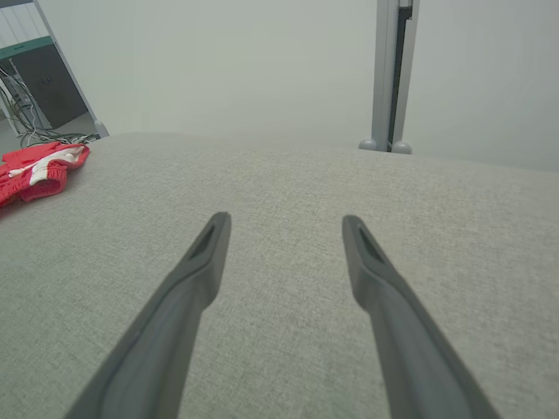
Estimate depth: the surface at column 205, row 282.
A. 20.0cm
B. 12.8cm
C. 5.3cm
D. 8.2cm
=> D. 8.2cm
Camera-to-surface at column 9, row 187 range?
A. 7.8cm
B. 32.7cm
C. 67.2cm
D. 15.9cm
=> B. 32.7cm
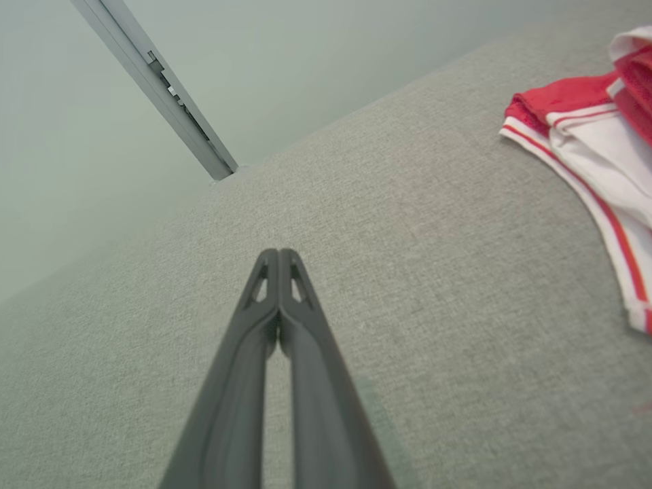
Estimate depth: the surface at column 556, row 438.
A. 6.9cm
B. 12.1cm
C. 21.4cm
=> B. 12.1cm
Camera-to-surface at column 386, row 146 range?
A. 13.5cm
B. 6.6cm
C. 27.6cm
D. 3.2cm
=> C. 27.6cm
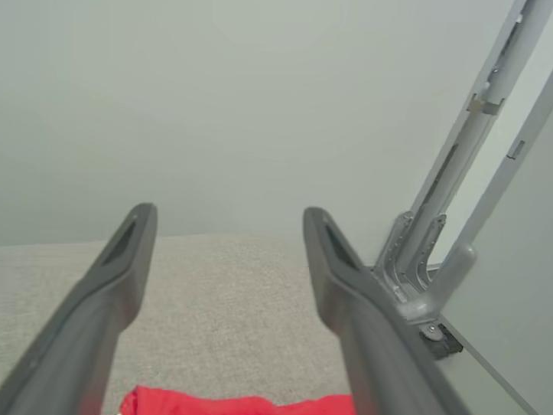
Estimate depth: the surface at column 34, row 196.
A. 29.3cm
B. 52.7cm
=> B. 52.7cm
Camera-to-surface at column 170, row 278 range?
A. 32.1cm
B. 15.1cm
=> A. 32.1cm
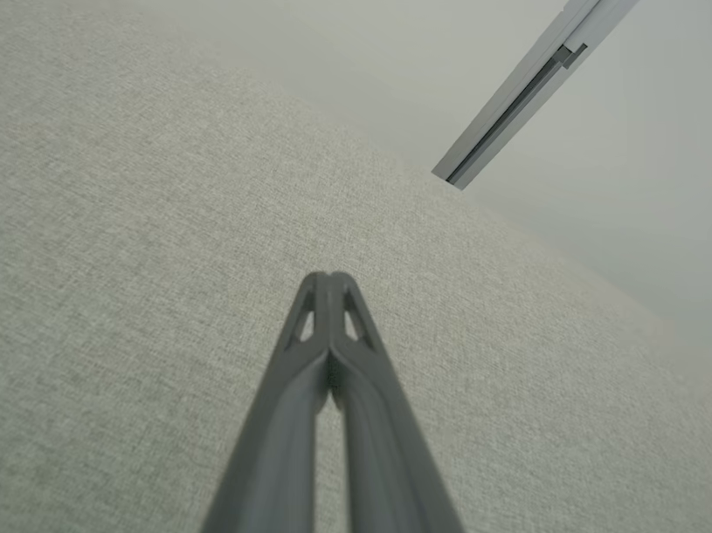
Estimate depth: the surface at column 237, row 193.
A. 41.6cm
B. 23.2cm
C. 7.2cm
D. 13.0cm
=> B. 23.2cm
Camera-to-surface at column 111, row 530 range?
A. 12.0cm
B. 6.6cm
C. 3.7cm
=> A. 12.0cm
